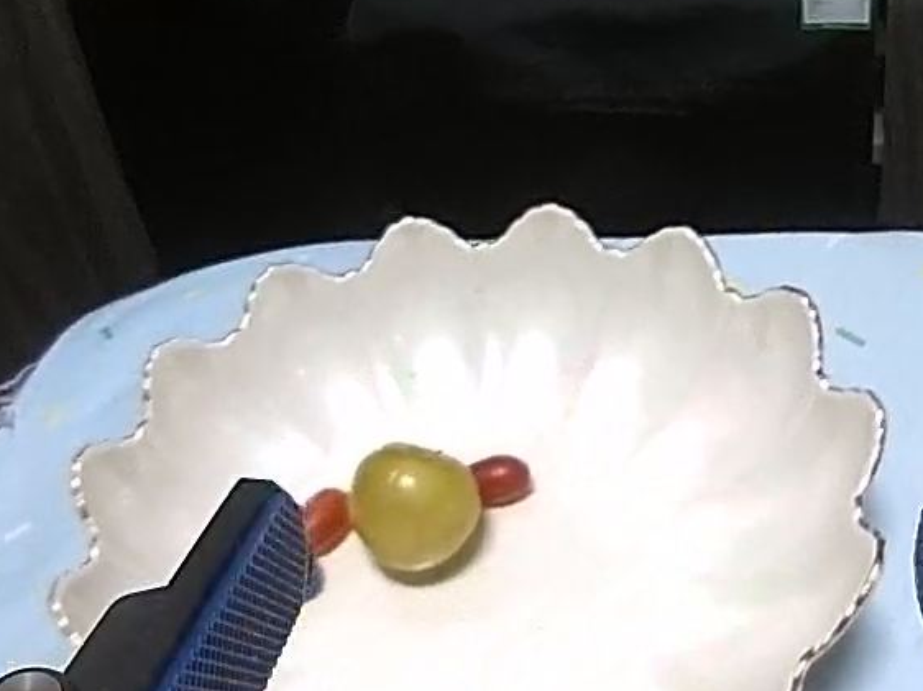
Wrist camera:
Sliding the camera sideways to get the white scalloped bowl located at column 628, row 634 out of the shot quickest, which way should it move, left or right?
=> left
Which side of the frame should the arm head for if it wants to touch the white scalloped bowl located at column 628, row 634: left or right?
=> right
